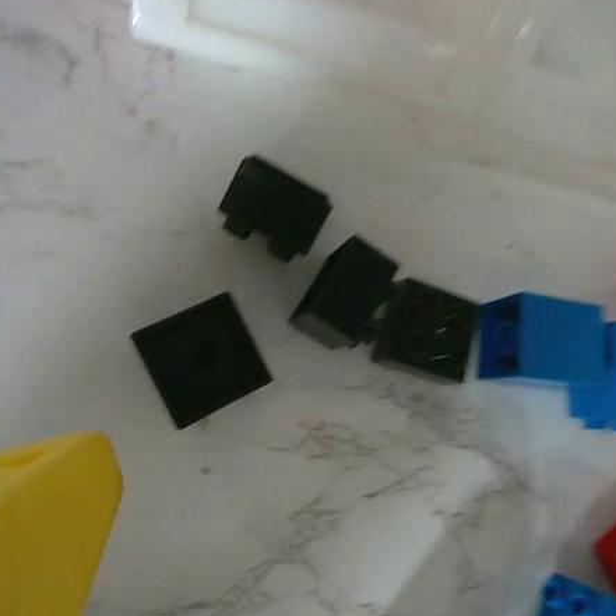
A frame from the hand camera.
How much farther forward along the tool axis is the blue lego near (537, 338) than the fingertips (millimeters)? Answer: 99 millimeters
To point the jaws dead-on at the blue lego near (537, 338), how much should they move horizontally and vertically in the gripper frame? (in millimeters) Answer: 52 millimeters right, then 40 millimeters down
